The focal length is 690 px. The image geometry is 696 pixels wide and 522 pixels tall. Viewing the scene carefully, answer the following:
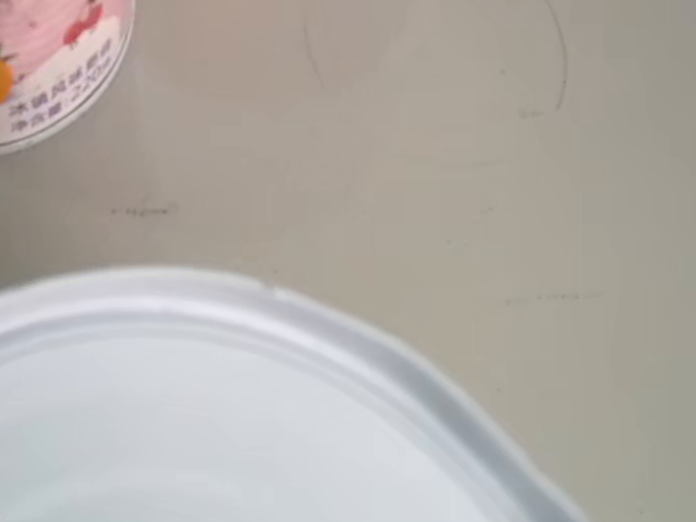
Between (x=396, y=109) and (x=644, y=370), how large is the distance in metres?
0.069

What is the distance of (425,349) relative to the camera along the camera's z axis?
0.149m

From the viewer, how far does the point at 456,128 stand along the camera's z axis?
0.550ft

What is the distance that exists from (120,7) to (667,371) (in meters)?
0.127

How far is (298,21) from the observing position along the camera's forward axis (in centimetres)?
16.2

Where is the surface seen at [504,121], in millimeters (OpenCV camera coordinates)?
(31, -29, 172)

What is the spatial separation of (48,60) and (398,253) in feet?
0.260

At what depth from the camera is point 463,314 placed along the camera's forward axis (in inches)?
6.08

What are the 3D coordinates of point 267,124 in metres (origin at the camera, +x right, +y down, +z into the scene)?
(-0.018, -0.027, 0.152)

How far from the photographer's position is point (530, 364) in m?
0.156

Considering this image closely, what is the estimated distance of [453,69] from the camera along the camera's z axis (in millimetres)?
172

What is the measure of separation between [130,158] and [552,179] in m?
0.091

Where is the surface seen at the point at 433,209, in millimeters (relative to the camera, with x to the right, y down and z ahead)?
(15, -10, 159)

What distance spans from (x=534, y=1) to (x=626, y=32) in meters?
0.022

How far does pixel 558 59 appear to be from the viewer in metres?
0.183

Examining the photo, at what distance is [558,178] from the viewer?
172mm

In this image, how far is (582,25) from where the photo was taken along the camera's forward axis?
0.618 feet
